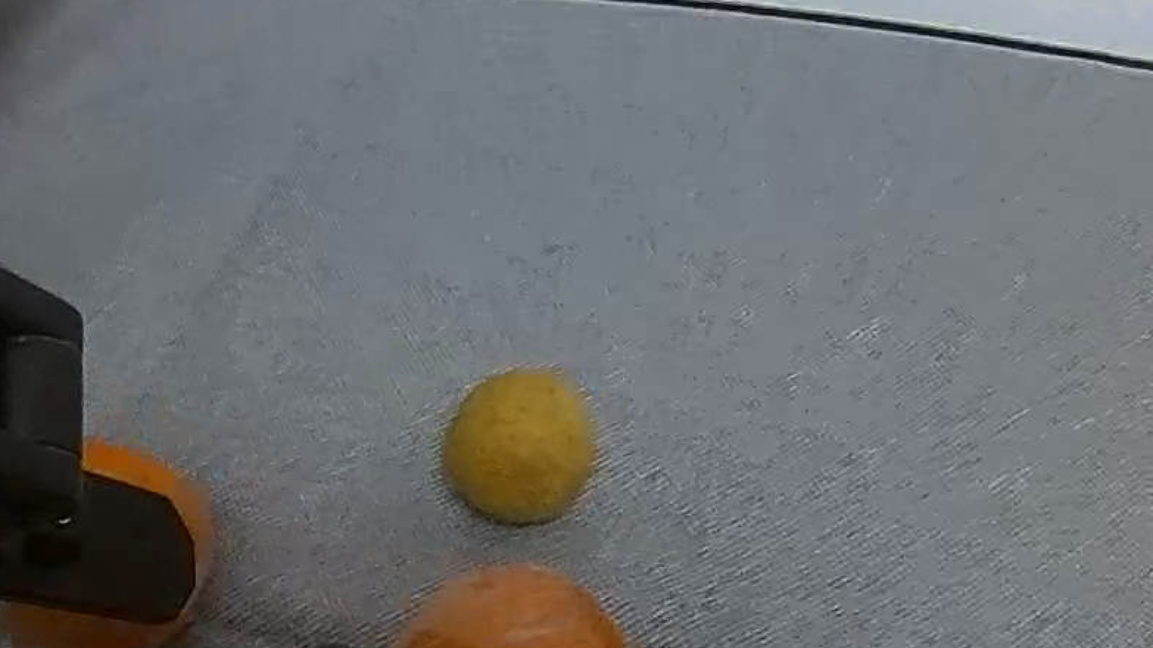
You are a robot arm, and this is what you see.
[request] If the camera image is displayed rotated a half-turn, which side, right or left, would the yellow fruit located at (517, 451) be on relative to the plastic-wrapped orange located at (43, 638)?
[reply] Left
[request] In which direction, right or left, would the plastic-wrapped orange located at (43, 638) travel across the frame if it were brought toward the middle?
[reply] Right
